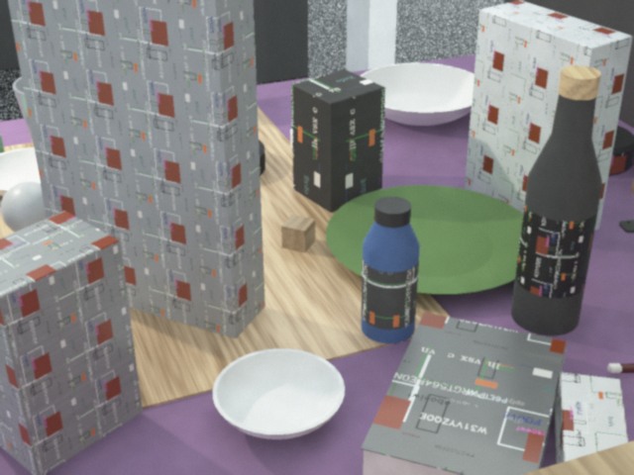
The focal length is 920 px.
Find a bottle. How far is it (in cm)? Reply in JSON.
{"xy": [389, 273], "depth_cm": 75.8}
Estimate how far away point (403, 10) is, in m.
3.878
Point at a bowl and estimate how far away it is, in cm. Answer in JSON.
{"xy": [278, 393], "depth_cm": 73.3}
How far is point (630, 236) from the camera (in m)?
0.954
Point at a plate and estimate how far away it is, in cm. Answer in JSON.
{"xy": [446, 233], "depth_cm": 94.8}
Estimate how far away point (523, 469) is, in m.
0.625
